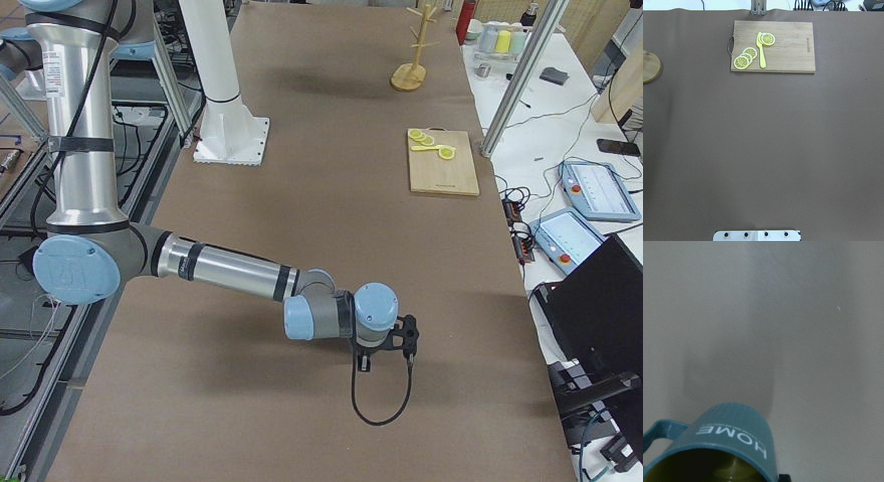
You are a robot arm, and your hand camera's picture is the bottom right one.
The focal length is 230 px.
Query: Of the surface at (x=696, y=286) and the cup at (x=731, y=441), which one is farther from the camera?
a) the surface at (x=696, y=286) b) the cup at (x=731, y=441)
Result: a) the surface at (x=696, y=286)
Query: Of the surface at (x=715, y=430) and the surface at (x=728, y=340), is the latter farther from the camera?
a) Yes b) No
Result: a) Yes
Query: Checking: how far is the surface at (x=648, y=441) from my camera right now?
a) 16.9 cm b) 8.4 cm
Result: a) 16.9 cm
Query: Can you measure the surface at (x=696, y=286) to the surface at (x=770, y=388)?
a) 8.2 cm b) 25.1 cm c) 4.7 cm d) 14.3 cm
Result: d) 14.3 cm
